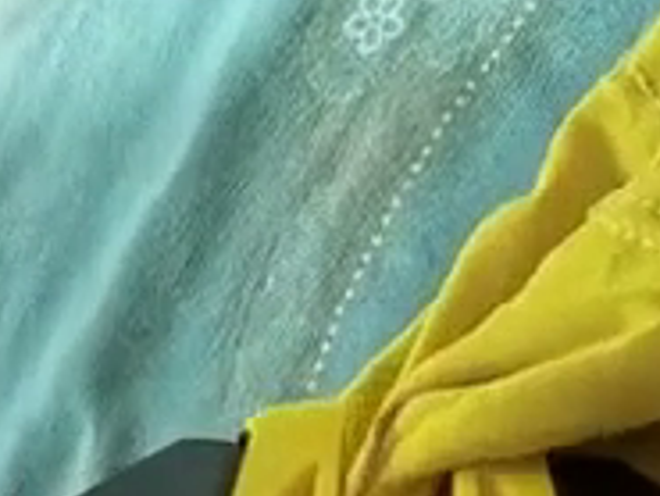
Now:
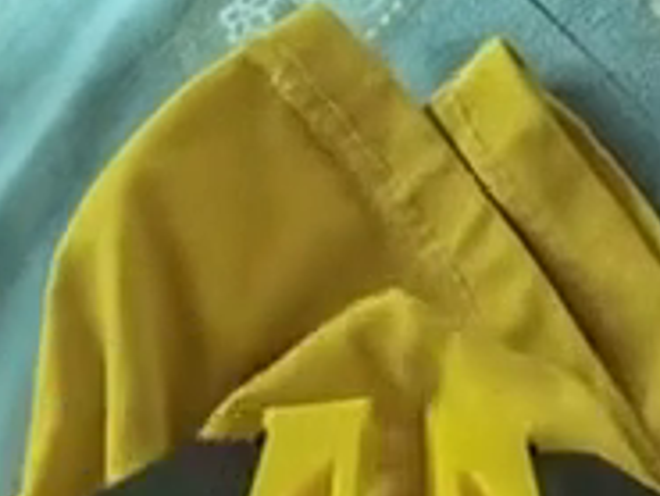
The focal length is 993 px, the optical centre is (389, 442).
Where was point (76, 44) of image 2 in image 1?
[190, 77]
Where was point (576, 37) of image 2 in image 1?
out of view
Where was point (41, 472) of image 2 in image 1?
out of view
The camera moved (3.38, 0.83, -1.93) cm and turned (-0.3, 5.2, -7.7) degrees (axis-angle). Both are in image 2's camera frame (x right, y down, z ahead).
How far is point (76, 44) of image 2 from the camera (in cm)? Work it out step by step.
Same point in image 1: (190, 77)
Lens distortion: too large to triangulate
Depth ≈ 33.6 cm
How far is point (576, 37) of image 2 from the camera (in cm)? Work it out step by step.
Same point in image 1: out of view, so can't triangulate
Depth ≈ 26.2 cm
